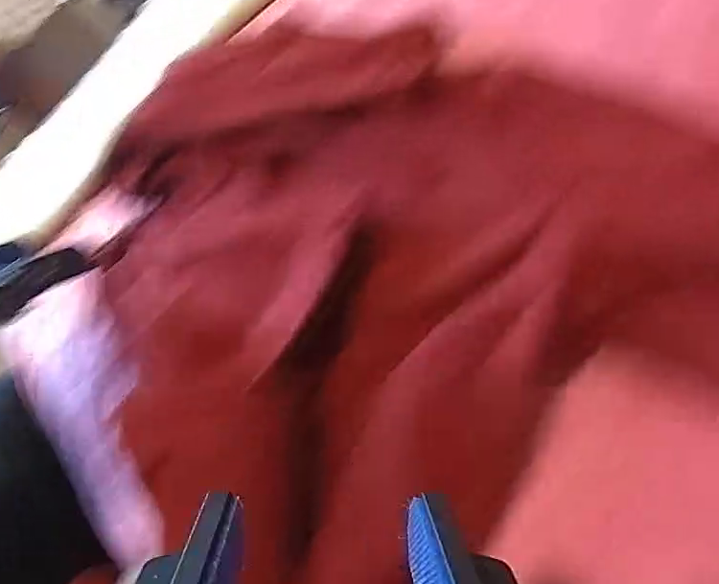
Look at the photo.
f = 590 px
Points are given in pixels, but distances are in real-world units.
- Based on this photo, what's the distance between the point at 323,11 and the point at 509,447?
- About 366 mm
- How far is the point at 614,428 located from the point at 217,566?
- About 129 mm
- Are the camera and the point at 13,119 more than 600 mm apart? Reply YES or NO.
- YES
